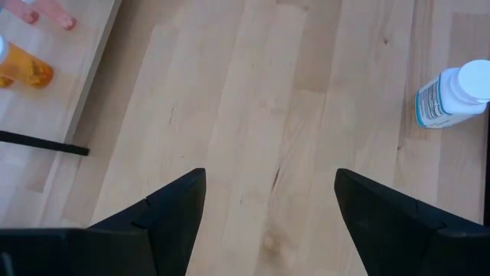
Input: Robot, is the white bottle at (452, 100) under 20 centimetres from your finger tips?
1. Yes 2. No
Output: 2. No
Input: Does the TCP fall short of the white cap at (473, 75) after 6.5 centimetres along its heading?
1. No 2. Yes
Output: 2. Yes
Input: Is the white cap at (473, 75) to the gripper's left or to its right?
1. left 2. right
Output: 2. right
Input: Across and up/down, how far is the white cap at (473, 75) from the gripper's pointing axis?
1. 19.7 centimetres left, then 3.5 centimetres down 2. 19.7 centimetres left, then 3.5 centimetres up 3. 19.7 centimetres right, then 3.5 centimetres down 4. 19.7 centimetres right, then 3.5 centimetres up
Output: 4. 19.7 centimetres right, then 3.5 centimetres up
